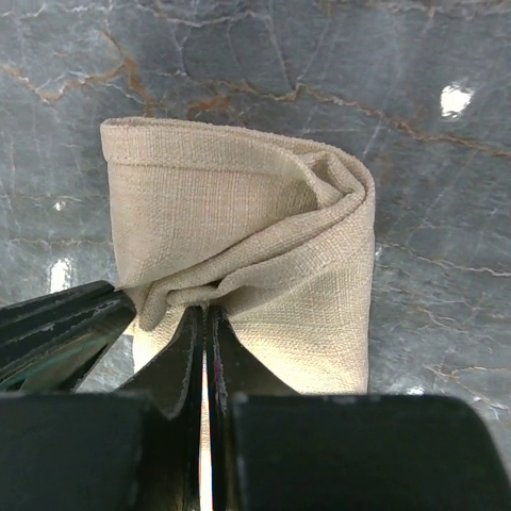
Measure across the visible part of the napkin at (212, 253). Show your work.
True size ≈ 8.0 cm
Opposite edges: (114, 249), (373, 262)
Size in pixels = sqrt((373 - 114)^2 + (262 - 249)^2) = 259 px
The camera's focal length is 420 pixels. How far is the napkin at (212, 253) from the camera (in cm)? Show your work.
Distance from the camera = focal length * true size / size in pixels = 420 * 8.0 / 259 = 13.0 cm
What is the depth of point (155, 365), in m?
0.09
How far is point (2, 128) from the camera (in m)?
0.16
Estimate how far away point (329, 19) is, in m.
0.10
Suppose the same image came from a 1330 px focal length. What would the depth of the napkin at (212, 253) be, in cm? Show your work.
Distance from the camera = focal length * true size / size in pixels = 1330 * 8.0 / 259 = 41.1 cm
